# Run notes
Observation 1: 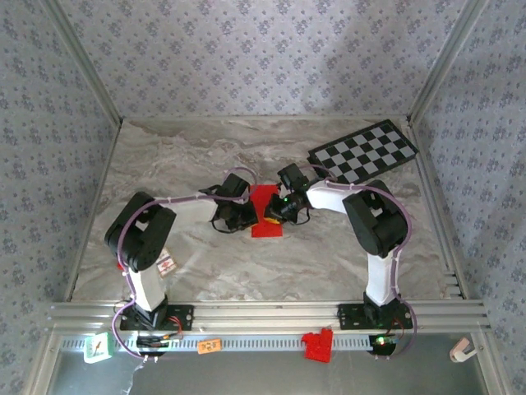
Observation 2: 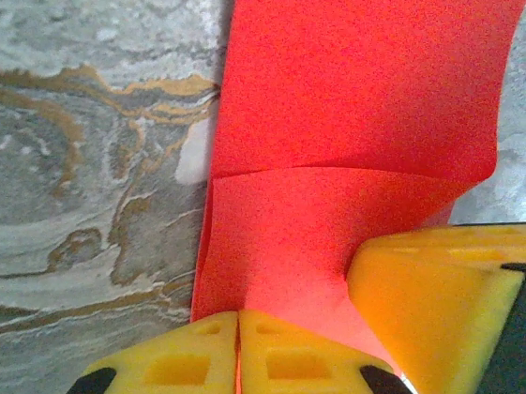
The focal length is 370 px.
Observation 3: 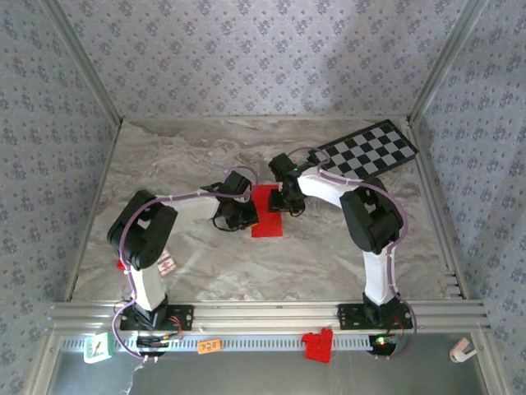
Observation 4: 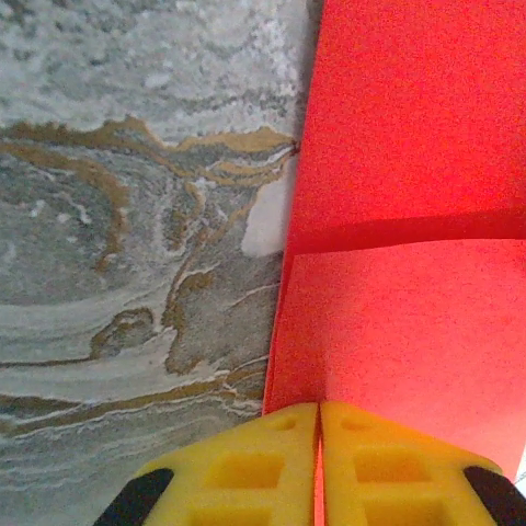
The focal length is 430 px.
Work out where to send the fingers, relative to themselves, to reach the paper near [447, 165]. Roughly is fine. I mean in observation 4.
Right: 3cm; up: 5cm; forward: 1cm

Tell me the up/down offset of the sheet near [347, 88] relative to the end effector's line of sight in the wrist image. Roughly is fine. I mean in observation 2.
Up: 6cm

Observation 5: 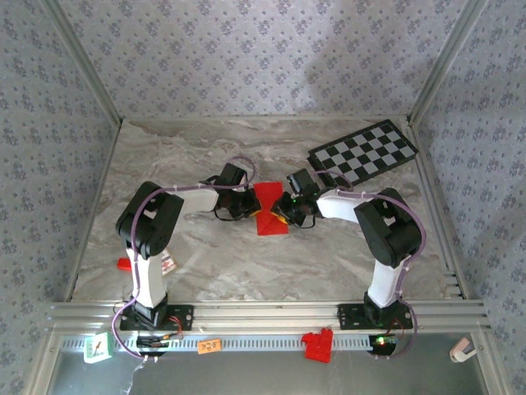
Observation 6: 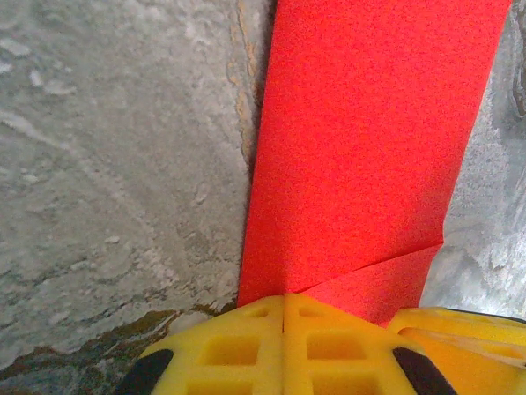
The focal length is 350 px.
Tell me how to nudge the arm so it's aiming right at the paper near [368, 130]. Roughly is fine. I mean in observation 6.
Right: 2cm; up: 4cm

